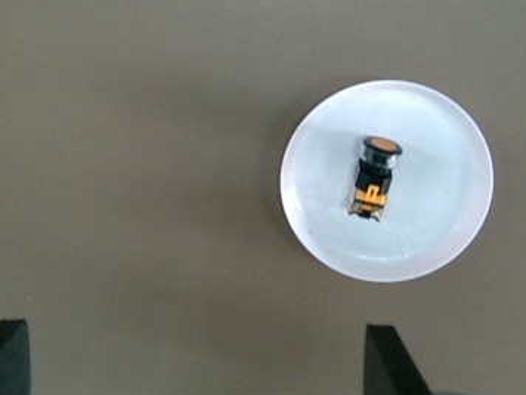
(1) Could you work out how far sideways the hand needs to shift to line up with the white plate at (441, 187)? In centimeters, please.
Solution: right: 19.3 cm
(2) What's the approach distance from the fingertips to the white plate at (441, 187)? In centimeters, please.
Solution: about 34.2 cm
